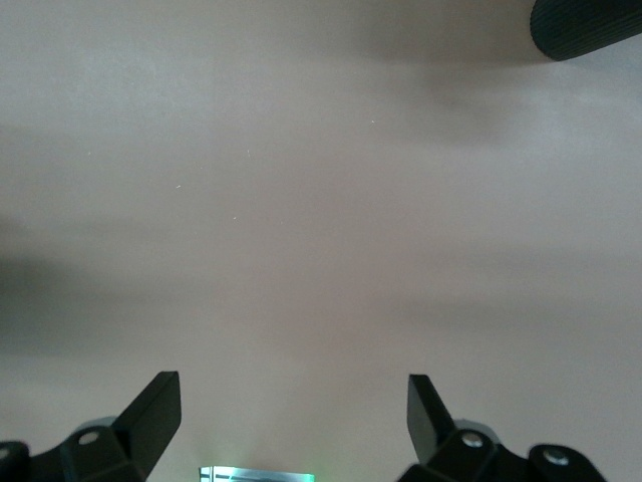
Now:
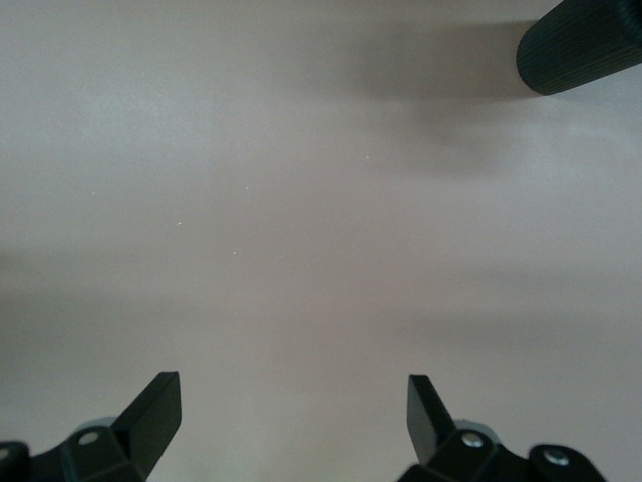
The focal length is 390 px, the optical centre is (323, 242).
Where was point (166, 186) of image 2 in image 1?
[164, 147]
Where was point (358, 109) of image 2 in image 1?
[364, 71]
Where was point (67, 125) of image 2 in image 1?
[60, 80]
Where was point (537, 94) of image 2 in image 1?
[549, 59]
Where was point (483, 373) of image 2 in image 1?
[479, 341]
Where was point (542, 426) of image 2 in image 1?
[533, 393]
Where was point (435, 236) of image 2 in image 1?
[438, 204]
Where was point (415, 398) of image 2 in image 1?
on the gripper
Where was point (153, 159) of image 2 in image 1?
[152, 118]
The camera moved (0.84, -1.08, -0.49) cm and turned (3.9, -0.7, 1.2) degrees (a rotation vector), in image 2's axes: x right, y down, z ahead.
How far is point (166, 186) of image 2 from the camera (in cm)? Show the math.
Match in image 1: (164, 147)
Lens distortion: small
Corrected for the turn = (164, 147) rotated by (-3.9, 0.7, -1.2) degrees = (170, 178)
Shift in y = 178 - 186 = -8 px, too small to triangulate
Depth by eye ≈ 54.9 cm
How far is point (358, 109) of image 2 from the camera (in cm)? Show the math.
Match in image 1: (364, 71)
Lens distortion: small
Corrected for the turn = (364, 71) rotated by (-3.9, 0.7, -1.2) degrees = (364, 101)
Shift in y = 101 - 109 = -8 px, too small to triangulate
Depth by eye ≈ 52.1 cm
